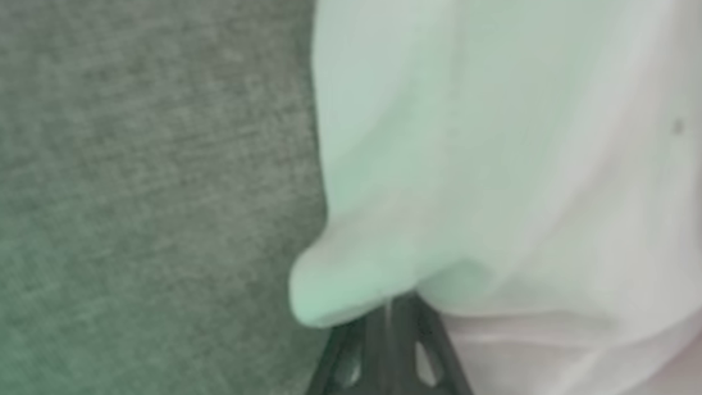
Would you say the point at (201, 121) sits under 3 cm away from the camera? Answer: no
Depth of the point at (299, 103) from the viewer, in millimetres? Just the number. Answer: 70
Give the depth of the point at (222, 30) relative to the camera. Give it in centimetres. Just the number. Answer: 6.4
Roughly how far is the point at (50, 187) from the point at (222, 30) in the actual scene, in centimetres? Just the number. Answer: 2.4
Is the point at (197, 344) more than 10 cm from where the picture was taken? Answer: no
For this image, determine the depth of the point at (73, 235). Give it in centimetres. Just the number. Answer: 6.8
